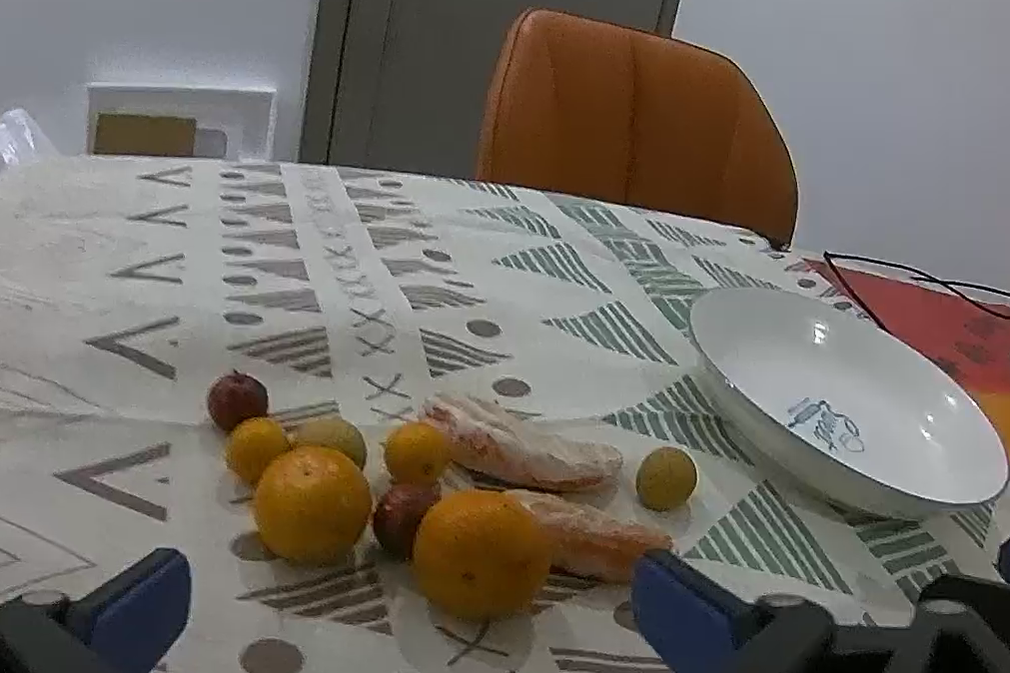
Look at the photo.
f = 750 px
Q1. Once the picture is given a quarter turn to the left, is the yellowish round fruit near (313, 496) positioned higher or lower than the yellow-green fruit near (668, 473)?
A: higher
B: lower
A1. B

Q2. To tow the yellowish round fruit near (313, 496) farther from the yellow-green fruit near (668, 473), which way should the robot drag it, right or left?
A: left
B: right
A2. A

